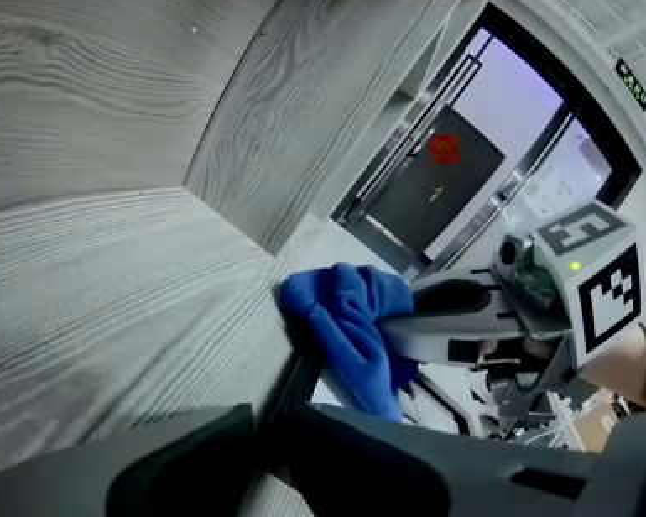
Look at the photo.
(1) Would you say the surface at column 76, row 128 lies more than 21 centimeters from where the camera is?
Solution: no
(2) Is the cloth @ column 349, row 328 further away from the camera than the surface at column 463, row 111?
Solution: no
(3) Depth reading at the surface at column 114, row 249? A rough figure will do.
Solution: approximately 13 centimeters
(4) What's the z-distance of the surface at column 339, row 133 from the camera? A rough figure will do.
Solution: approximately 20 centimeters
